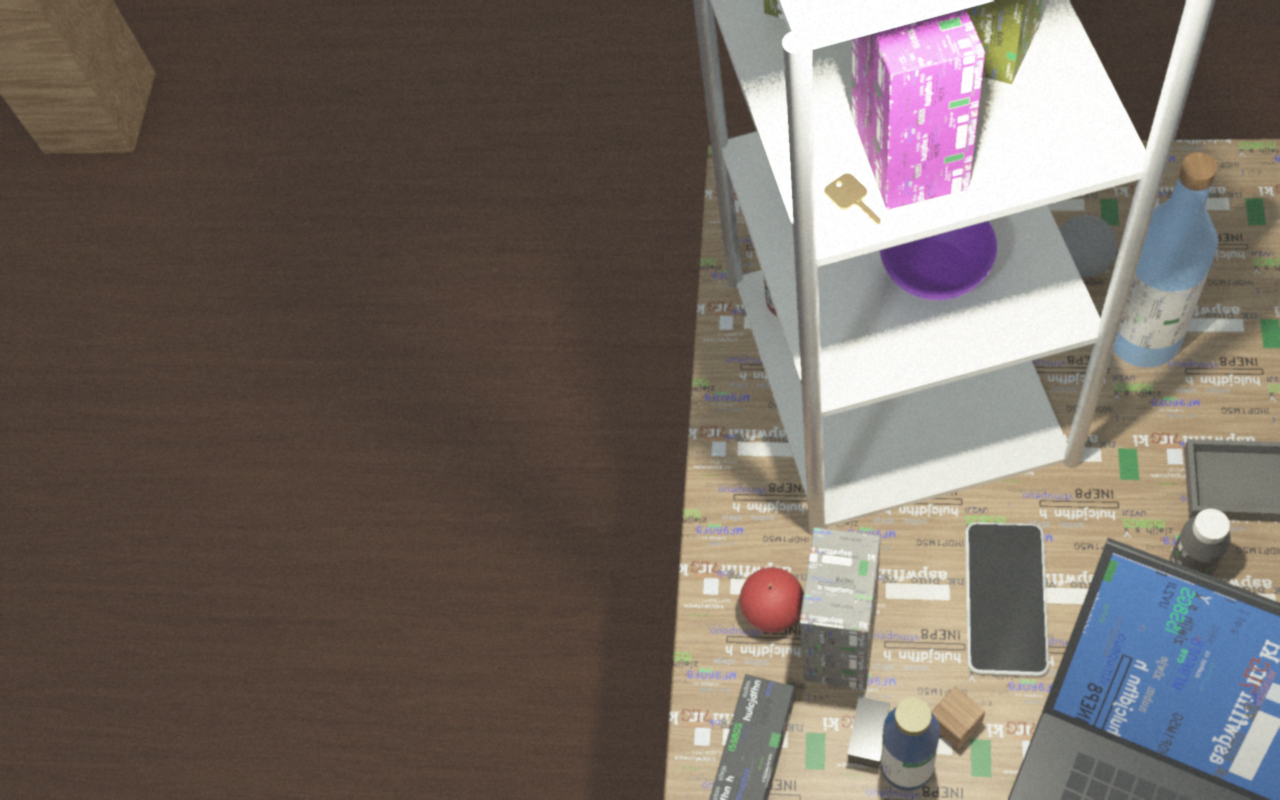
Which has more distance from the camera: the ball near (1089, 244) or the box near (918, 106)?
ball

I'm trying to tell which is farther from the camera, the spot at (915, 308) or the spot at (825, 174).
spot at (915, 308)

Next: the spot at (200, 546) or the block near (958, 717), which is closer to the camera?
block near (958, 717)

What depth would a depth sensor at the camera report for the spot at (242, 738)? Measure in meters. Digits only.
2.49

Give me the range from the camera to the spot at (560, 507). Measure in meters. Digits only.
2.62

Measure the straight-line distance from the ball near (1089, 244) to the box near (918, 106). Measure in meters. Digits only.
0.64

